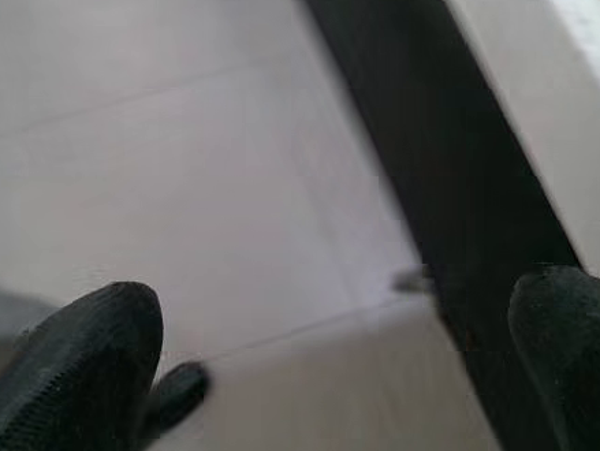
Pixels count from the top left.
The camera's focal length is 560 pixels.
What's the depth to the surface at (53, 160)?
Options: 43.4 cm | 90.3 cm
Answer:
90.3 cm
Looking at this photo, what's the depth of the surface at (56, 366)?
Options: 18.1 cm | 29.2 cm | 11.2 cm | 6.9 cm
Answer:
6.9 cm
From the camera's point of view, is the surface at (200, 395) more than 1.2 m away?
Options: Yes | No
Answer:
No
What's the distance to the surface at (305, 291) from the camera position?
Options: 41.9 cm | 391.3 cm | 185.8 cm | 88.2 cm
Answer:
88.2 cm
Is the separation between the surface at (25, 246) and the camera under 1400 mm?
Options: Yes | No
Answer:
Yes
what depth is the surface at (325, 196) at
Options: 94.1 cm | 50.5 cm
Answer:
94.1 cm
